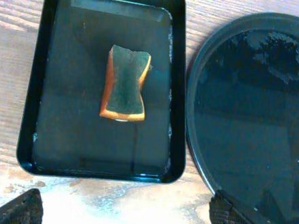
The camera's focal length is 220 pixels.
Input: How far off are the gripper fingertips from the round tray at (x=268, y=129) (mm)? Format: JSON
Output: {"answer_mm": 320}
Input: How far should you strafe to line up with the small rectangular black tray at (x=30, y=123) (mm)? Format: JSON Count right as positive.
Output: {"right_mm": -111}
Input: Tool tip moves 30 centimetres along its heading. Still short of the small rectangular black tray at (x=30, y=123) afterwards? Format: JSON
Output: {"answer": false}
